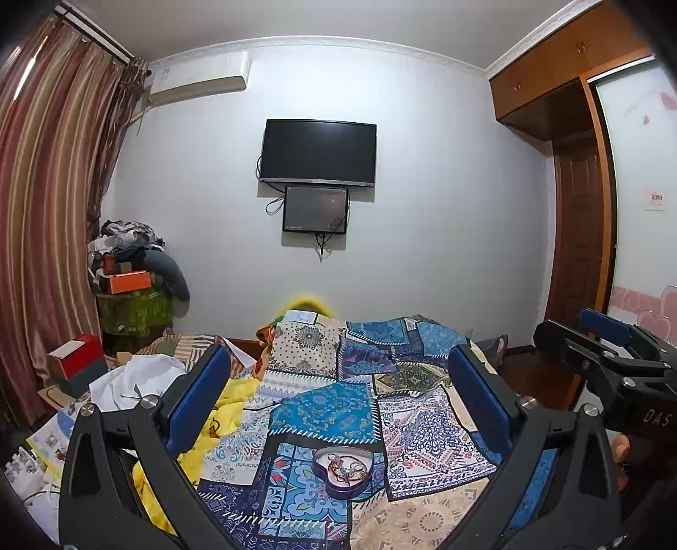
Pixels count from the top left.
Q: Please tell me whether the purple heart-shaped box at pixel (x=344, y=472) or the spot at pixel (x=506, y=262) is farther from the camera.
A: the spot at pixel (x=506, y=262)
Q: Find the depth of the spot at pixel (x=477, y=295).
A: around 1.83 meters
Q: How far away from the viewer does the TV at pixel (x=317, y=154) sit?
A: around 1.54 meters
